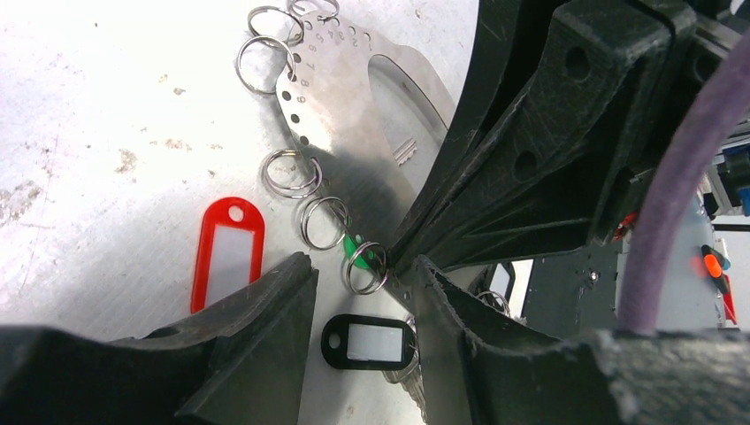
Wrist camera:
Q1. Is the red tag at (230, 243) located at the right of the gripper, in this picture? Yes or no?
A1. no

